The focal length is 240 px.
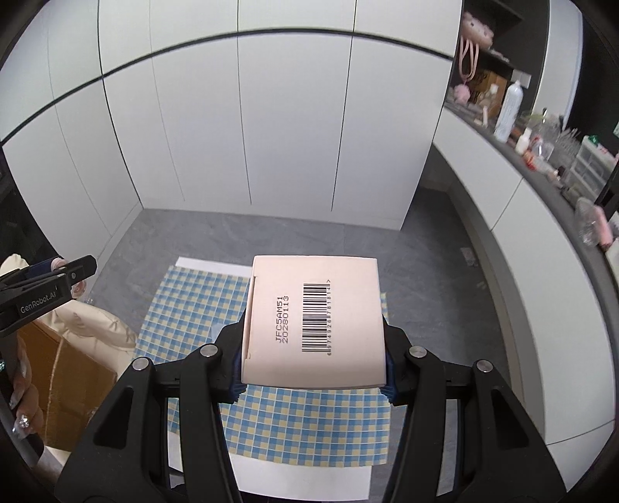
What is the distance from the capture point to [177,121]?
97.7 centimetres

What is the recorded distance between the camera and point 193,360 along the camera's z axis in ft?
0.222

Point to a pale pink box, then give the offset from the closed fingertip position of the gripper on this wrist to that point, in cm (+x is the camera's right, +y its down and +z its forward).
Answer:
(314,321), offset (0.1, -0.9, -4.5)

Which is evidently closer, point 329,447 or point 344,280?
point 344,280

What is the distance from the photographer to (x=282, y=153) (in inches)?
43.62

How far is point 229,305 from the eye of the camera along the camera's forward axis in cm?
54.3

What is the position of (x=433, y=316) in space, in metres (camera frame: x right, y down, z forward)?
(0.602, 0.345, 1.024)

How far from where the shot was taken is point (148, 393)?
0.164 ft

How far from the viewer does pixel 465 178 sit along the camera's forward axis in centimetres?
69.4

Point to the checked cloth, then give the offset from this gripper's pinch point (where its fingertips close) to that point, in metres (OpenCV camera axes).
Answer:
(185,309), offset (-0.308, 0.121, 0.393)

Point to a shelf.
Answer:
(500, 63)

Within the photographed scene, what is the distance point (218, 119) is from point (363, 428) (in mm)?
1274

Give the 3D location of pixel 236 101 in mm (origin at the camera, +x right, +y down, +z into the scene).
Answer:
(-331, -655, 911)

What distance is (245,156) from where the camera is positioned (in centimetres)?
113.2

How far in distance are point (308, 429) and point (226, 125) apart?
120.1 centimetres

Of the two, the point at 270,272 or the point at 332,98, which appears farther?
the point at 332,98

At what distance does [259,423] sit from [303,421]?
0.087 meters

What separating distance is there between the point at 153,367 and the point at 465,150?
95.8cm

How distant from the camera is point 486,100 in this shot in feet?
1.816

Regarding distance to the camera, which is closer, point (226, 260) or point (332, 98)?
point (332, 98)
